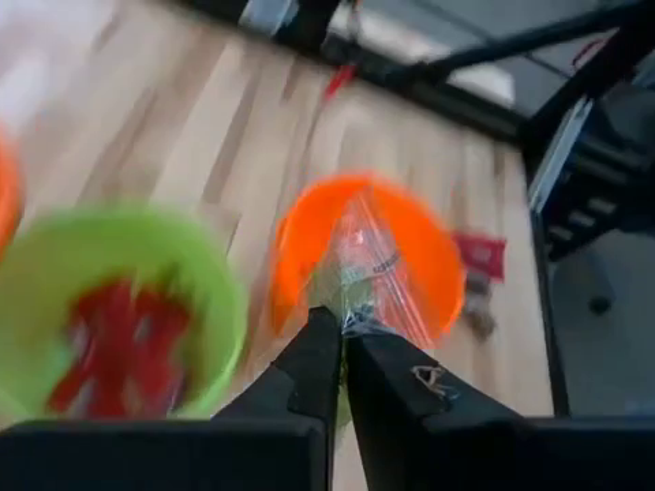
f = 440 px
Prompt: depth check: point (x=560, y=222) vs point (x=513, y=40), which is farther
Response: point (x=560, y=222)

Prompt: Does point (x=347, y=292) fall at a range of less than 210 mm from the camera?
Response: yes

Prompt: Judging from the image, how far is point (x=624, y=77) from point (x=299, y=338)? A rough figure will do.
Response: around 629 mm

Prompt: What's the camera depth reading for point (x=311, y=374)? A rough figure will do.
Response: around 71 mm

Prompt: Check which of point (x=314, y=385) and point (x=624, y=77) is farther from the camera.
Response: point (x=624, y=77)

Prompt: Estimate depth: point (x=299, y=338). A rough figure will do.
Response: around 86 mm

